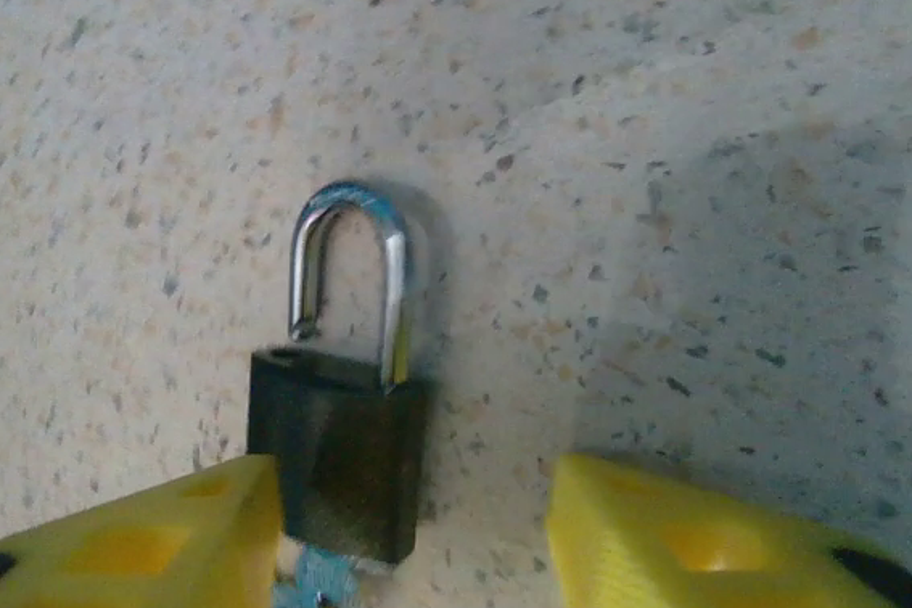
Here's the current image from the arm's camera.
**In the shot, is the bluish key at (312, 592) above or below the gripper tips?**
The bluish key at (312, 592) appears below the gripper tips in the shot.

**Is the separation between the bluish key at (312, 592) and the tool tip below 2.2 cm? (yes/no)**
No

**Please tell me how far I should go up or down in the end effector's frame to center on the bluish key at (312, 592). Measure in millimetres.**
Shift 32 mm down.

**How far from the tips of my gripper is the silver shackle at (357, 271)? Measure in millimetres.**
Approximately 36 mm.

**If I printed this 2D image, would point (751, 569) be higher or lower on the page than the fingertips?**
Point (751, 569) is lower in the 2D image.

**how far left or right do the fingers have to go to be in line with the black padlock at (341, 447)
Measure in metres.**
Roughly 0.012 m left.

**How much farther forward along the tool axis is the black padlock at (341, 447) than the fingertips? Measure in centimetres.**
Something like 0.6 cm.

